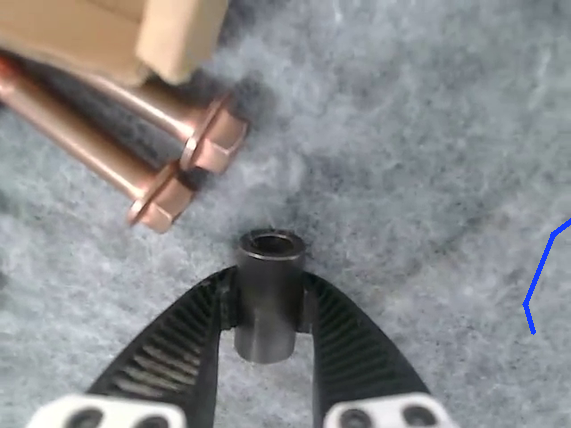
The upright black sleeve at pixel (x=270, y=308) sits 108 millimetres from the camera.
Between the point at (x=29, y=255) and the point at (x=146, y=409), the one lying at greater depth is the point at (x=29, y=255).
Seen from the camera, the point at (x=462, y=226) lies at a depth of 114 millimetres.
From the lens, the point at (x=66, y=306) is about 125 millimetres away.
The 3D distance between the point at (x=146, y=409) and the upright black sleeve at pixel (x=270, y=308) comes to 42 millimetres.
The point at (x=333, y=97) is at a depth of 101 millimetres.
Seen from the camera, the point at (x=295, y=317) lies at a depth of 115 millimetres.
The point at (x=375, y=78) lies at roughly 99 millimetres from the camera.
